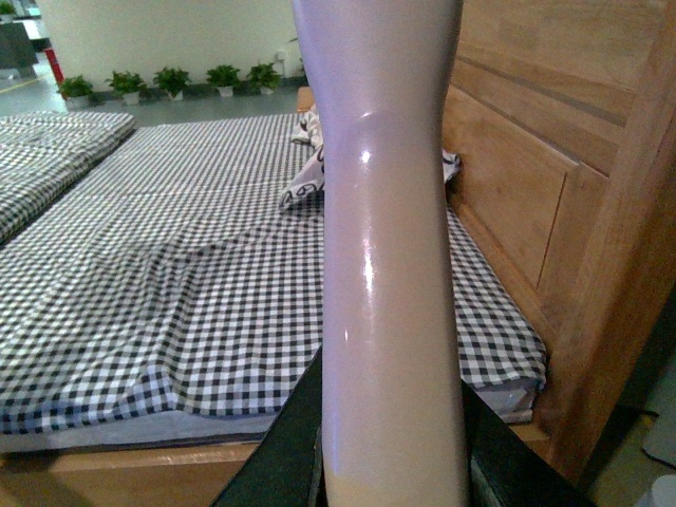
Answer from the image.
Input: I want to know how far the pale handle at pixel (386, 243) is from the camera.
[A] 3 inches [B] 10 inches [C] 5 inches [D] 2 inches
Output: A
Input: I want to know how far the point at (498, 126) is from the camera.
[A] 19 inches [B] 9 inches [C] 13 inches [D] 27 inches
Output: D
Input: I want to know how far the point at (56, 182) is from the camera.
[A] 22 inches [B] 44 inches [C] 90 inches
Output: B
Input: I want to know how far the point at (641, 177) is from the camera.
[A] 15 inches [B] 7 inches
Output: A
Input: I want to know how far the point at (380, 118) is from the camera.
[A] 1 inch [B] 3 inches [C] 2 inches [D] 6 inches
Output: B
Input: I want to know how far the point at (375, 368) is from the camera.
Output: 3 inches
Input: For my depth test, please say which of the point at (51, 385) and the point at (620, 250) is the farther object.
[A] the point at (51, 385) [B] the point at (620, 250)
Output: A
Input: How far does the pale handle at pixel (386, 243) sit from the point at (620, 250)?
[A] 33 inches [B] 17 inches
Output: B
